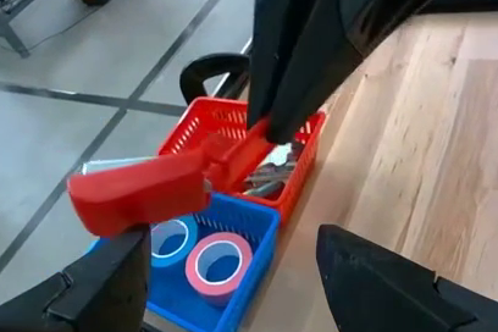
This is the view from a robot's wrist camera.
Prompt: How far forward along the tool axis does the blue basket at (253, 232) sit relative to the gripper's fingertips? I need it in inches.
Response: Projected onto the approach axis, the distance from the fingertips to the blue basket at (253, 232) comes to 8.7in.

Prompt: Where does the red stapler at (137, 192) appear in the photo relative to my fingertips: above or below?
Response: The red stapler at (137, 192) appears above the fingertips in the photo.

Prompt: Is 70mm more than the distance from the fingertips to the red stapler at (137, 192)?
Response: yes

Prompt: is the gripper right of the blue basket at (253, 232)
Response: no

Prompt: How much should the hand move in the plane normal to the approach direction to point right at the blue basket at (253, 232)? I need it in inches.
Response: The in-plane displacement from the gripper axis to the blue basket at (253, 232) amounts to 1.4in to the right and 4.3in down.

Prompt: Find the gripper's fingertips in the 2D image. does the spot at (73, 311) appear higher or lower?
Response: The spot at (73, 311) is lower in the 2D image.

